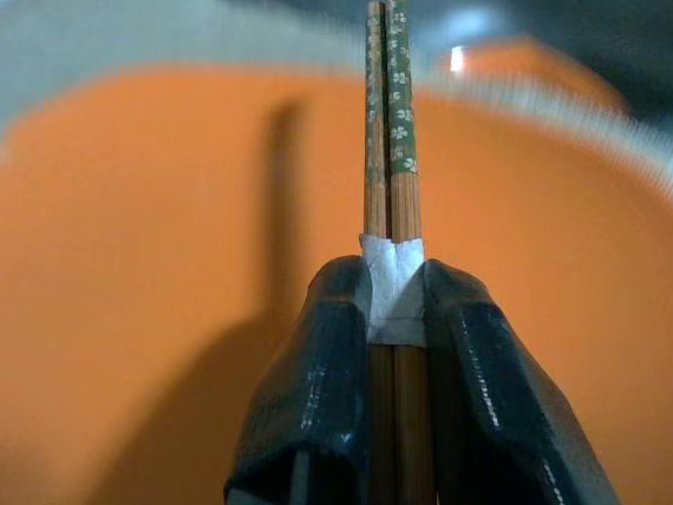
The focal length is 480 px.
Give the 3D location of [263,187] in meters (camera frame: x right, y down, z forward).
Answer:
(-0.025, -0.022, 0.162)

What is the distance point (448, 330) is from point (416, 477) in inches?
0.89

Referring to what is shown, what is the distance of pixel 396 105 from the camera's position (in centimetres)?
11.6

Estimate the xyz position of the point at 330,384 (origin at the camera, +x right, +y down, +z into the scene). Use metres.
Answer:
(-0.001, 0.017, 0.061)

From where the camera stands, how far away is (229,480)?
0.195ft

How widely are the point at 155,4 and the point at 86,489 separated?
27.2cm

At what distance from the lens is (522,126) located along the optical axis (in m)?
0.16

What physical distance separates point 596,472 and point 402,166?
2.70 inches

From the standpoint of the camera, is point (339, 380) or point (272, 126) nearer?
point (339, 380)

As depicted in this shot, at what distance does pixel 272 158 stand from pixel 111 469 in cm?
10.6

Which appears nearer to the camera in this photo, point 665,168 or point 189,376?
point 189,376

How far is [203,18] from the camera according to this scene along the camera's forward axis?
0.876 ft

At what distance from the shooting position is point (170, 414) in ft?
0.38

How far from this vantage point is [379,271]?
92 mm

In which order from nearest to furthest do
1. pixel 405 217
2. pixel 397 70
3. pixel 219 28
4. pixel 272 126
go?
pixel 405 217 < pixel 397 70 < pixel 272 126 < pixel 219 28

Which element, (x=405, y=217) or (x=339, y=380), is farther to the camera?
(x=405, y=217)

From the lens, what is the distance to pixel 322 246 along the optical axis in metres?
0.14

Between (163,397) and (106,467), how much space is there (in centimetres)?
1.9

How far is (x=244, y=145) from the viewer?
17.5cm

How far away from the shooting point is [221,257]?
14.5 cm

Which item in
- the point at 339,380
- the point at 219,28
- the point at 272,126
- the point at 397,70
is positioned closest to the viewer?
the point at 339,380

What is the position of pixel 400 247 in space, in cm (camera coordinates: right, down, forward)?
(1.3, -0.1, 9.5)

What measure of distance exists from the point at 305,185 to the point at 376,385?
0.09m
